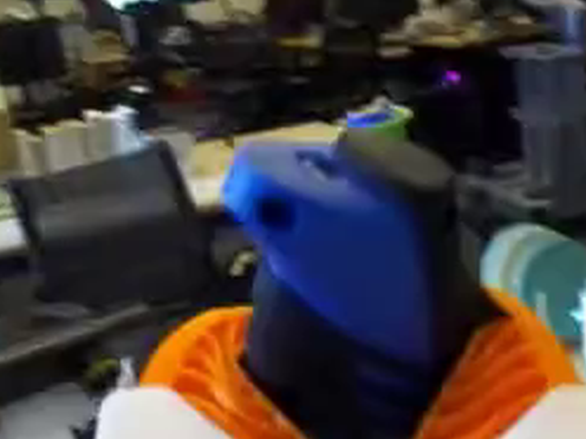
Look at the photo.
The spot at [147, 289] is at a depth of 6.7 feet.
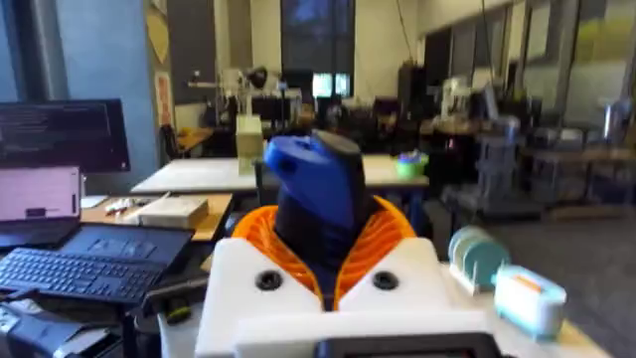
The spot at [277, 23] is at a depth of 18.8 feet.
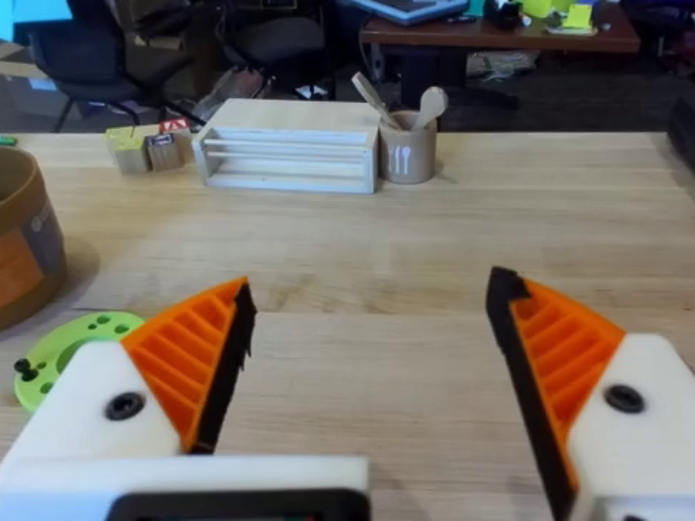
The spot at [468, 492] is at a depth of 1.0 feet.
